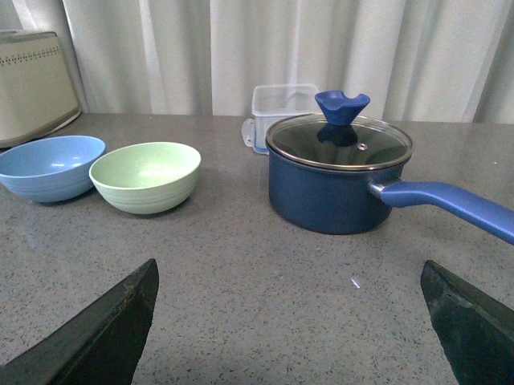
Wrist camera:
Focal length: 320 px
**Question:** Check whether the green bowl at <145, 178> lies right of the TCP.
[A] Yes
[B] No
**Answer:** B

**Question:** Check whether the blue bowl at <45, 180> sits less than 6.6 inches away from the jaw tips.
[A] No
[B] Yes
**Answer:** A

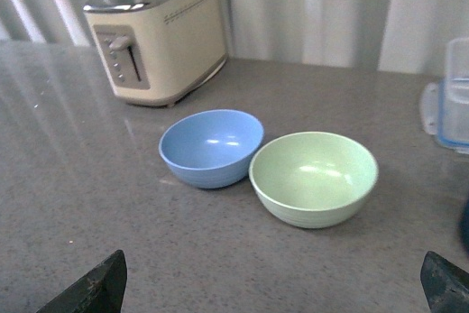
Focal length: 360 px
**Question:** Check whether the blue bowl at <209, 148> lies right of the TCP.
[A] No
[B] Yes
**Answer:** A

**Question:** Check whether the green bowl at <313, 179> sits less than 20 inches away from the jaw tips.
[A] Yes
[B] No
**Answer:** A

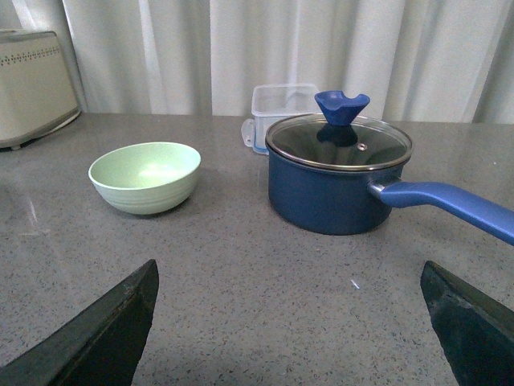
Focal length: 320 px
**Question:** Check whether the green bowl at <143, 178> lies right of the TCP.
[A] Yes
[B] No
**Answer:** B

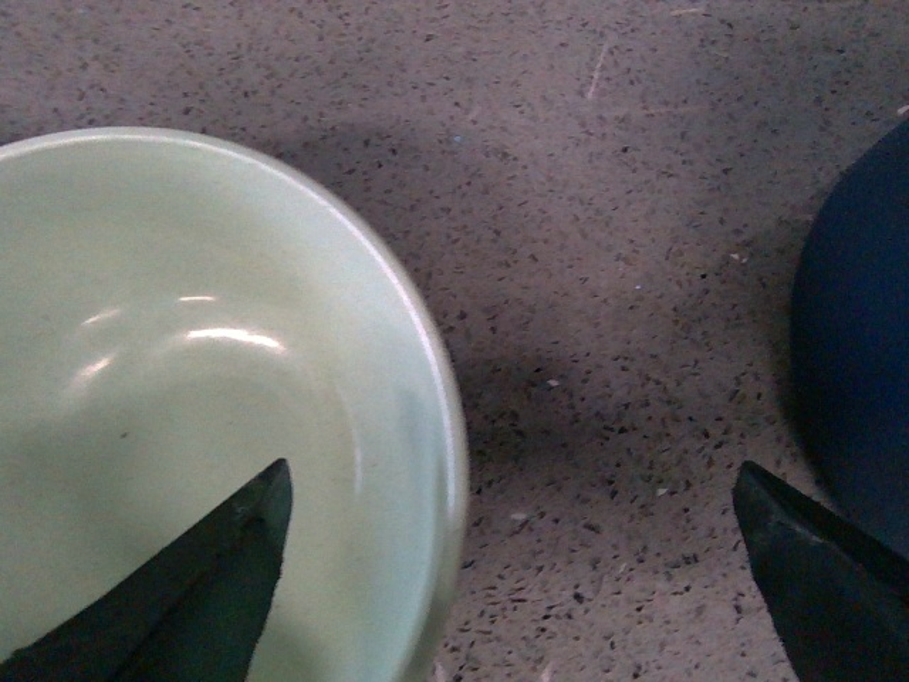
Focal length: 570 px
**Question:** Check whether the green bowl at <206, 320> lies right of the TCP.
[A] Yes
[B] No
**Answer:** B

